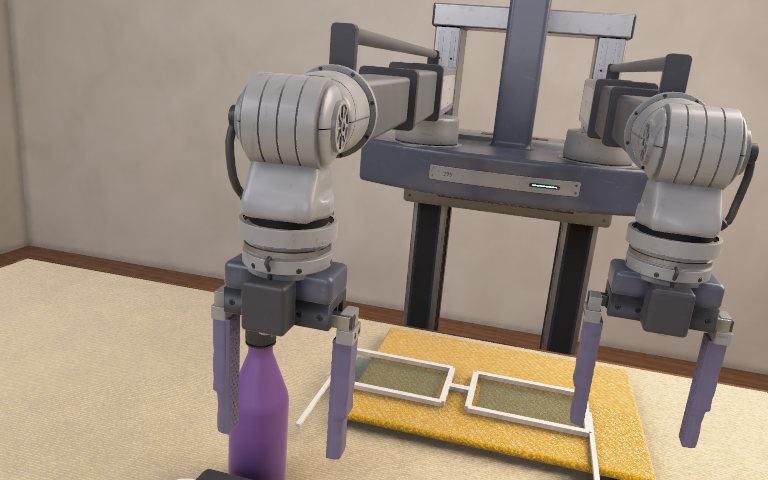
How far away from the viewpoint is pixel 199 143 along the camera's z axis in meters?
3.072

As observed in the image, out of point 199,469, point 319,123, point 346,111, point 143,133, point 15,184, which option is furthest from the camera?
point 15,184

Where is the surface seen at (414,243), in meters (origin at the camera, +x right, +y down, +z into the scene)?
(0.075, 0.009, 1.505)

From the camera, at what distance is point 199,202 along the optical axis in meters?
3.157

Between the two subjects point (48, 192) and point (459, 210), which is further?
point (48, 192)

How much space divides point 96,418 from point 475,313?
232.6 centimetres

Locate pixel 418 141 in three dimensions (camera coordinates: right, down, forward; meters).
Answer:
(0.068, -0.194, 1.206)

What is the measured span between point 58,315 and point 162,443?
0.426m

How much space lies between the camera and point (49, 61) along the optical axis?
3.171 m

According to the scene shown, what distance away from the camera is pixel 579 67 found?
2541 mm

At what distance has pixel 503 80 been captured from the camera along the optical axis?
1.252 m

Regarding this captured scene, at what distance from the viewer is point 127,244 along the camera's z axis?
3337 mm

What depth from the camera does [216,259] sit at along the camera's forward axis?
10.558 ft

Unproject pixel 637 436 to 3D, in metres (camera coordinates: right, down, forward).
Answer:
(0.318, 0.247, 0.769)

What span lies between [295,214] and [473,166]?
802 mm

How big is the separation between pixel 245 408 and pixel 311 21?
2474mm

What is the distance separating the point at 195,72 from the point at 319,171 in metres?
2.824

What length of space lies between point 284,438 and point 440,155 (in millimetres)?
695

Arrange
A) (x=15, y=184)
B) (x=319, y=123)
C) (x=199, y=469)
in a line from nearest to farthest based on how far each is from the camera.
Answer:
(x=319, y=123) < (x=199, y=469) < (x=15, y=184)

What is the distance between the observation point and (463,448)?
0.746 m

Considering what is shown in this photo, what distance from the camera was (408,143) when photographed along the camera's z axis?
1211 millimetres

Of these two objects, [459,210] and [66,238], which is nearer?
[459,210]

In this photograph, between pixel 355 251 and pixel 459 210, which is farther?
pixel 355 251
